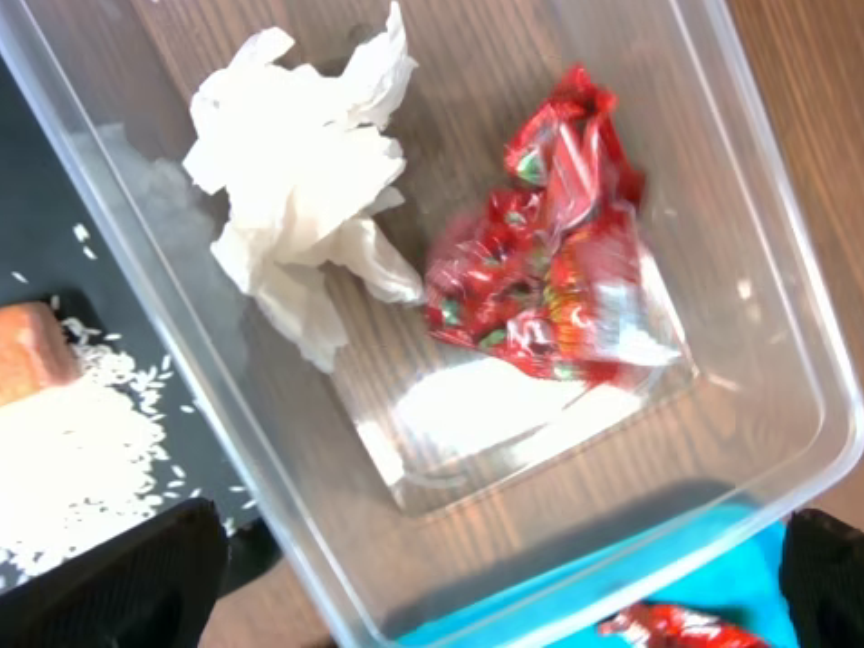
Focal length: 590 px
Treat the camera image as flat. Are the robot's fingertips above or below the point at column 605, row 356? below
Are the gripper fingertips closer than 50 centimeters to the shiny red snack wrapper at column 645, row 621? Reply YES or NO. YES
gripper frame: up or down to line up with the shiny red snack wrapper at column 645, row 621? down
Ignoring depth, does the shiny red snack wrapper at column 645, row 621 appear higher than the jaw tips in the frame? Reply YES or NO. NO
